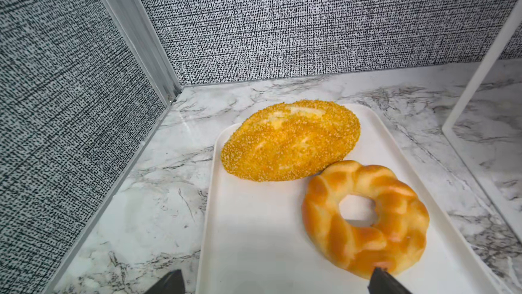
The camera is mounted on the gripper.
Operator: is it lined up with the white tray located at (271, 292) within 1in or not
Yes or no?
Robot: no
